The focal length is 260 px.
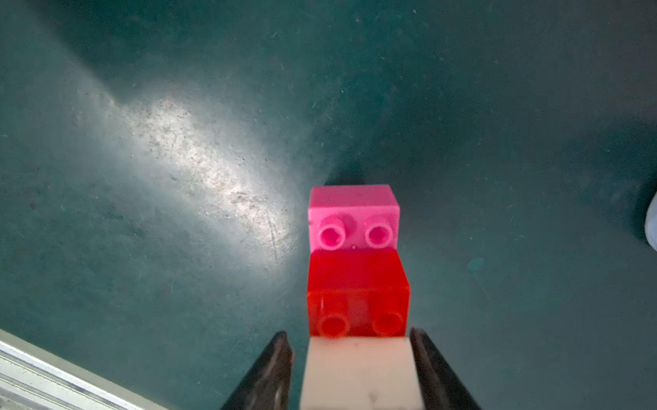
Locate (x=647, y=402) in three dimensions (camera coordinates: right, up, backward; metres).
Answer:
(0.402, -0.233, -0.308)

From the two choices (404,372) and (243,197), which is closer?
(404,372)

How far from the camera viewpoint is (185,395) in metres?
0.286

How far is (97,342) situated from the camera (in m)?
0.253

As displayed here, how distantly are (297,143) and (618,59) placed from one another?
21.7 cm

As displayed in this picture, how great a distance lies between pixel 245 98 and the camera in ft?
0.554

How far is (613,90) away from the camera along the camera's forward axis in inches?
6.45

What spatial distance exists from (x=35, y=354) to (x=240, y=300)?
0.195m

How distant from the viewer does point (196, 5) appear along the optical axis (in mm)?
149

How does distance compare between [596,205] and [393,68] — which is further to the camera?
[596,205]

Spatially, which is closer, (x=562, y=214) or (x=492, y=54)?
(x=492, y=54)

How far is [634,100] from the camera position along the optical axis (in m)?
0.166

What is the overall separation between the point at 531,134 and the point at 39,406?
1.637 feet

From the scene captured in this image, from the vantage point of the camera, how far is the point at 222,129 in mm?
176

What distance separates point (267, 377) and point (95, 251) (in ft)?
0.699

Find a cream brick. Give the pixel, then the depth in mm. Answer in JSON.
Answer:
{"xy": [361, 377], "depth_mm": 76}

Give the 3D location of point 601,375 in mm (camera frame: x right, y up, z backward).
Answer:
(317, -185, -285)

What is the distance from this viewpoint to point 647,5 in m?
0.144
